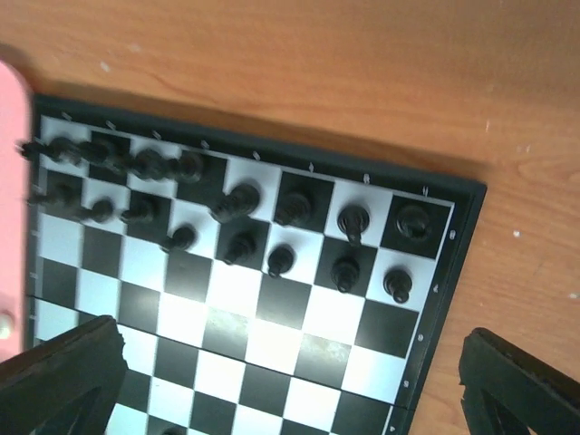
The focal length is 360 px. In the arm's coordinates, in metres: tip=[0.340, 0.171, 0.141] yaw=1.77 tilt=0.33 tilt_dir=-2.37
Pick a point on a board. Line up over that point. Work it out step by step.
Board: pixel (238, 351)
Going straight down, the gripper lands at: (331, 243)
Error right in the image: about -0.057 m
Error up in the image: about -0.074 m
Image right, in the arm's axes = (cos(yaw), sin(yaw)) = (cos(1.77), sin(1.77)) = (-0.198, 0.980)
Image up, in the arm's axes = (-sin(yaw), cos(yaw)) = (-0.980, -0.198)
Move = error right * image right + error up * image up = -0.057 * (-0.198, 0.980) + (-0.074) * (-0.980, -0.198) = (0.084, -0.041) m
Goal = tip + move = (0.340, 0.171) + (0.084, -0.041) = (0.424, 0.130) m
Distance to move = sqrt(0.084^2 + (-0.041)^2) = 0.093 m
Lined up before moving (within 0.02 m)? 0.093 >= 0.02, so no
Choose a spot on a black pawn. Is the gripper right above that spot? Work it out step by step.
Black pawn: pixel (397, 283)
Going straight down, the gripper lands at: (331, 243)
Error right in the image: about 0.037 m
Error up in the image: about -0.018 m
Image right, in the arm's axes = (cos(yaw), sin(yaw)) = (cos(1.77), sin(1.77)) = (-0.198, 0.980)
Image up, in the arm's axes = (-sin(yaw), cos(yaw)) = (-0.980, -0.198)
Move = error right * image right + error up * image up = 0.037 * (-0.198, 0.980) + (-0.018) * (-0.980, -0.198) = (0.010, 0.040) m
Goal = tip + move = (0.340, 0.171) + (0.010, 0.040) = (0.350, 0.211) m
Distance to move = sqrt(0.010^2 + 0.040^2) = 0.041 m
Lined up (within 0.02 m)? 0.041 >= 0.02, so no
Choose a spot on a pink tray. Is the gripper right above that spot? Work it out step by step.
Pink tray: pixel (14, 108)
Going straight down, the gripper lands at: (331, 243)
Error right in the image: about -0.221 m
Error up in the image: about 0.081 m
Image right, in the arm's axes = (cos(yaw), sin(yaw)) = (cos(1.77), sin(1.77)) = (-0.198, 0.980)
Image up, in the arm's axes = (-sin(yaw), cos(yaw)) = (-0.980, -0.198)
Move = error right * image right + error up * image up = -0.221 * (-0.198, 0.980) + 0.081 * (-0.980, -0.198) = (-0.036, -0.233) m
Goal = tip + move = (0.340, 0.171) + (-0.036, -0.233) = (0.304, -0.062) m
Distance to move = sqrt((-0.036)^2 + (-0.233)^2) = 0.236 m
Lined up (within 0.02 m)? 0.236 >= 0.02, so no
